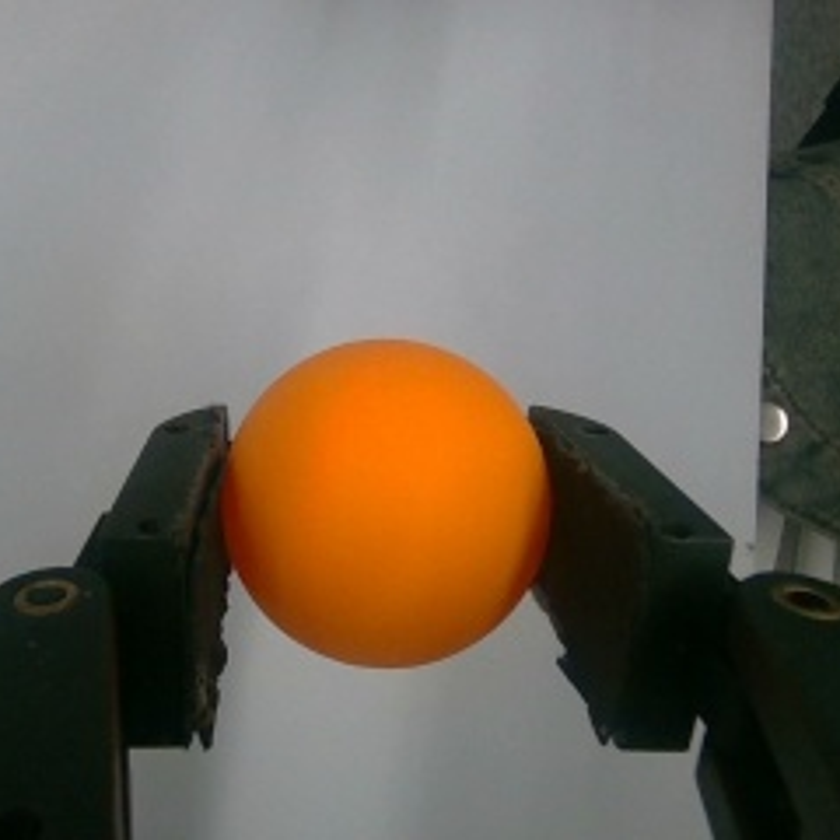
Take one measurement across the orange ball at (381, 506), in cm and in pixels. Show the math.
Physical size ≈ 3.5 cm
Edges: (271, 617), (498, 390)
Size in pixels = √((498 − 271)² + (617 − 390)²) = 321 px
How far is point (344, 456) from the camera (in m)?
0.07
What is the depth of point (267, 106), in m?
0.25
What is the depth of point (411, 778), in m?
0.21
